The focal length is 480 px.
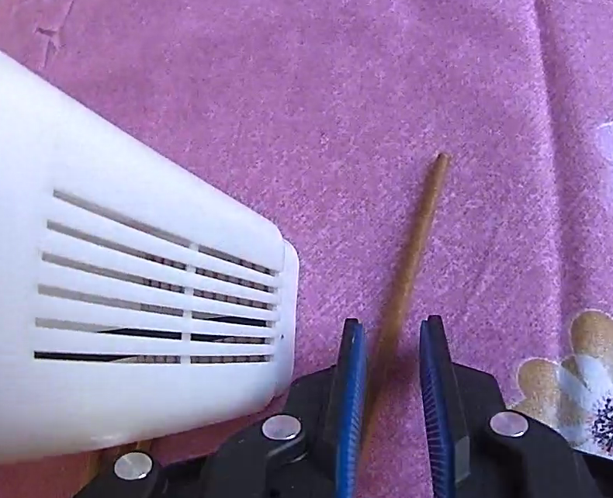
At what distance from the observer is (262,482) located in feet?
0.230

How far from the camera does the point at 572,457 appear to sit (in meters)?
0.065

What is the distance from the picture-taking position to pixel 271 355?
0.127 metres

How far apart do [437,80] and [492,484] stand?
12.2cm

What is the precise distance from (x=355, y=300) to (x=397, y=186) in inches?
1.45

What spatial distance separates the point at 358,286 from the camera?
14.2 centimetres

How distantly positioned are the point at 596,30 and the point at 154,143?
0.172 m

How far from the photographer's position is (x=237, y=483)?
0.070 meters

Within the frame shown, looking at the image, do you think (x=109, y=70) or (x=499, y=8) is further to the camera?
(x=109, y=70)

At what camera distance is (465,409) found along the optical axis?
0.084 metres

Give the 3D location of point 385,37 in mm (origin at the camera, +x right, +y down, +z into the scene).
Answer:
(26, -74, 155)

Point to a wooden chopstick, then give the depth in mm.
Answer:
(417, 245), 137 mm

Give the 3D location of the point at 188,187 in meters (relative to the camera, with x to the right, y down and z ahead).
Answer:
(-0.024, -0.012, 0.093)

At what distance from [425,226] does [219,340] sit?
0.069m

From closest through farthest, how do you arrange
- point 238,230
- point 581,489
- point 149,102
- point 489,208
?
point 581,489, point 238,230, point 489,208, point 149,102

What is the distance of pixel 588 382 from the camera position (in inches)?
4.32

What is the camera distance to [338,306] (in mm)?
143

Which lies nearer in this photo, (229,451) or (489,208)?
(229,451)
